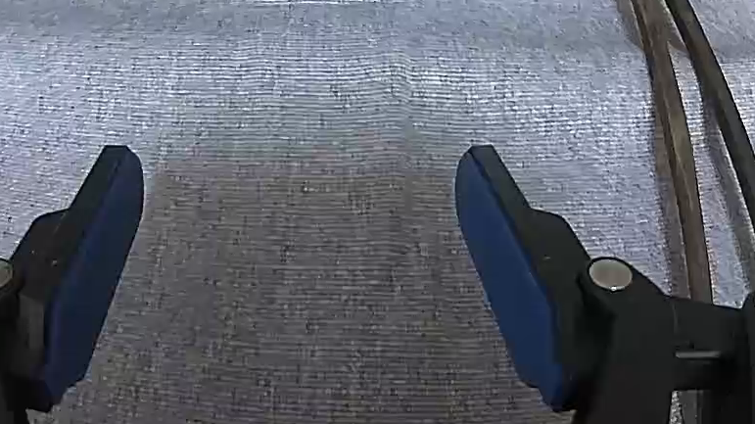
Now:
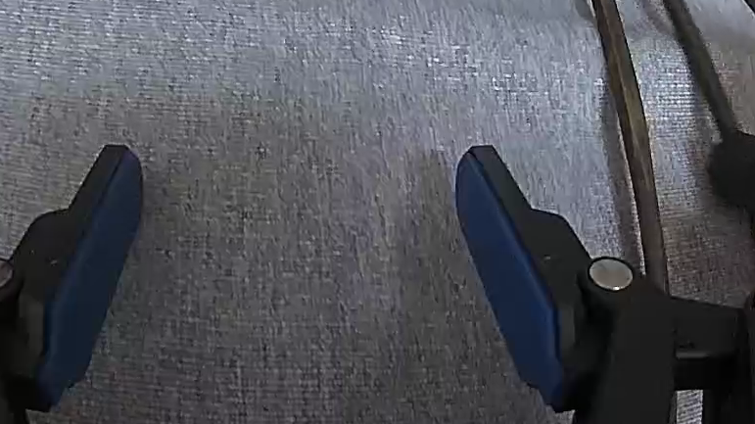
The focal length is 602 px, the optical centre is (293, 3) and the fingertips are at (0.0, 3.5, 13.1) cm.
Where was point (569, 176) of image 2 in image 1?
[612, 200]
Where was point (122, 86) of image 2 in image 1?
[181, 137]
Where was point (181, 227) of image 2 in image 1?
[229, 260]
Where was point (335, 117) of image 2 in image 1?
[376, 156]
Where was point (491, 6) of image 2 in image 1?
[532, 39]
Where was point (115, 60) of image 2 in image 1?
[174, 114]
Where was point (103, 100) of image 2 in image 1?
[163, 150]
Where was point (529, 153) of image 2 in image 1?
[570, 178]
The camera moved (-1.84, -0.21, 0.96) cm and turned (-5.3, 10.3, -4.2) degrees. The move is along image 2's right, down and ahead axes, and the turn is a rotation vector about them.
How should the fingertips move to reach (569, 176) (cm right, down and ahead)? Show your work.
Same point in image 1: (612, 200)
Lens distortion: too large to triangulate
Estimated depth ≈ 13.4 cm
Right of the camera ≈ 6.9 cm
Down from the camera ≈ 4.3 cm
Offset = (right, down, depth) - fingertips = (6.9, 4.3, 13.4) - (0.0, 3.5, 13.1) = (6.9, 0.8, 0.3) cm
Between the fingers? no
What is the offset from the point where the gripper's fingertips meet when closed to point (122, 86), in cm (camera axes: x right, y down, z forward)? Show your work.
Same point in image 1: (181, 137)
Lens distortion: small
Without the rotation = (181, 137) rotated by (5.3, -10.3, 4.2) degrees = (59, 72)
Disparity in x = 59 - 122 = -63 px
Pixels from centre = 59 - 293 = -234 px
Depth = (focal length · move right - pixels from centre · move ahead) / disparity = (602 · (-1.84) - (-234) · 0.96) / (-63) = (-1107.68 - (-224.64)) / (-63) = -883.04 / (-63) = 14.0 cm
Right of the camera = (x - centre x) · depth / focal length = (122 - 293) · 14.0 / 602 = -4.0 cm
Down from the camera = (y - centre y) · depth / focal length = (86 - 3) · 14.0 / 602 = 1.9 cm
Offset = (right, down, depth) - fingertips = (-4.0, 1.9, 14.0) - (0.0, 3.5, 13.1) = (-4.0, -1.6, 0.9) cm
Between the fingers? maybe
